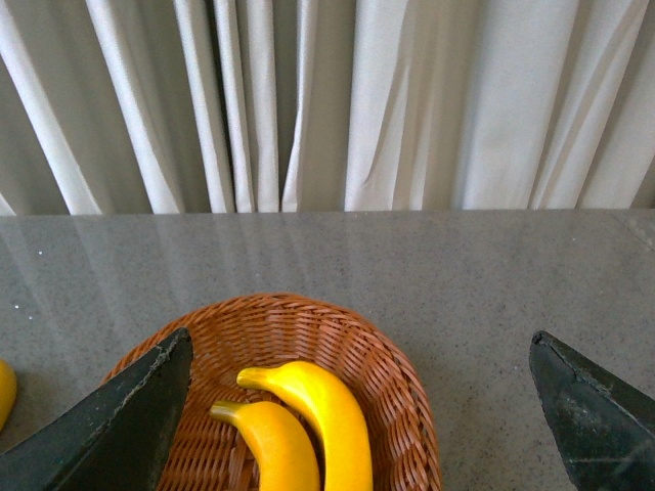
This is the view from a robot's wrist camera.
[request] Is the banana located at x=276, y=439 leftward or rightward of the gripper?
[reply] left
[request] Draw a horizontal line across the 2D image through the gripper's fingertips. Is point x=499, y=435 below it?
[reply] yes
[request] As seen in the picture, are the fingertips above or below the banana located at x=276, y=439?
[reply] above
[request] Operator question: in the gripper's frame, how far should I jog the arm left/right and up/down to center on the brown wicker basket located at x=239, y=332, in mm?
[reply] left: 88, down: 180
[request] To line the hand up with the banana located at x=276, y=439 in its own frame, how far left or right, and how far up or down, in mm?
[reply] left: 43, down: 180
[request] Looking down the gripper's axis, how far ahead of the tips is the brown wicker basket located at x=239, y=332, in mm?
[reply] 206
